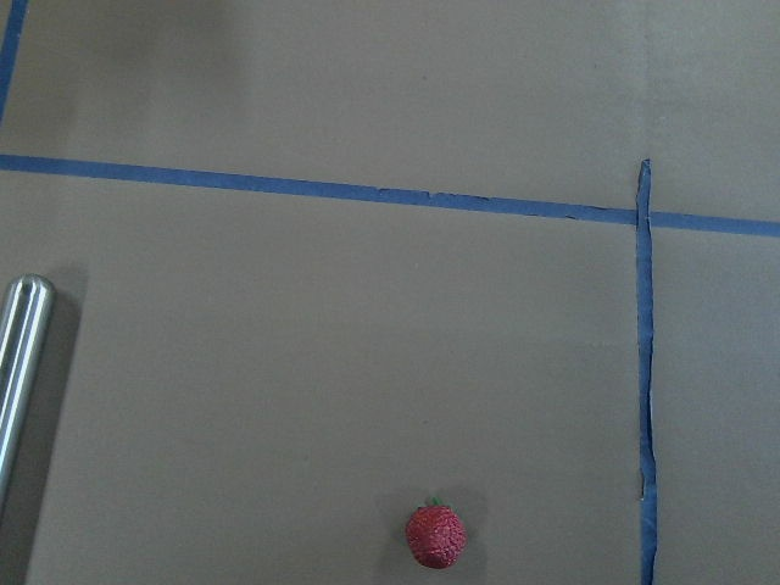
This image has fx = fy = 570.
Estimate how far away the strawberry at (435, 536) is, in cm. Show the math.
True span: about 3.1 cm
Edges: (412, 513), (458, 559)
Span in the image = sqrt((458 - 412)^2 + (559 - 513)^2) = 65 px
Depth = focal length * true span / span in the image = 570 * 3.1 / 65 = 27.2 cm
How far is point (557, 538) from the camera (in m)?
0.31
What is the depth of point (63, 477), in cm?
30.3
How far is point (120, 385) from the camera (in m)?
0.31
